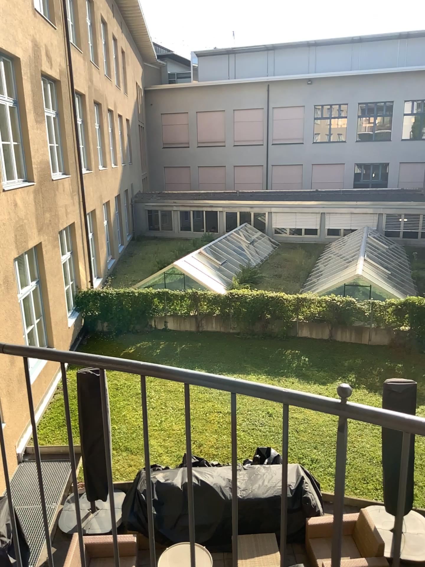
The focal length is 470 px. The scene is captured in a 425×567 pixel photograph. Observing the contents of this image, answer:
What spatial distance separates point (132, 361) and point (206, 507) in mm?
425

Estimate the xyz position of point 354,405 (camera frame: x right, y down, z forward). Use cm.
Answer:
(29, 26, 98)

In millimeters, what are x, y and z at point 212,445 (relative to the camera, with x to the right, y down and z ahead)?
(-2, 422, 1218)

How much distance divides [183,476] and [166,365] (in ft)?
1.00

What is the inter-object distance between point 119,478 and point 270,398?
1.88 feet

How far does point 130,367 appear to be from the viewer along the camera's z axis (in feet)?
4.01

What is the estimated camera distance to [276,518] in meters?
1.14

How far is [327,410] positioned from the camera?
1.02 meters

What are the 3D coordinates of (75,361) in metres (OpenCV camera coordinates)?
(-0.38, 0.22, 1.28)

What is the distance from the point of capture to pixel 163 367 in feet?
3.86

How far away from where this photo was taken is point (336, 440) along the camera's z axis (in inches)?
40.2

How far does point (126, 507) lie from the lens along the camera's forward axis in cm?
133

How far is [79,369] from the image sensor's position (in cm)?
129

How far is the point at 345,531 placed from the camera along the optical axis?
1064 millimetres

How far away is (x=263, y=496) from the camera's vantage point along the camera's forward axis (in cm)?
116

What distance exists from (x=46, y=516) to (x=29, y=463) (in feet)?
0.55
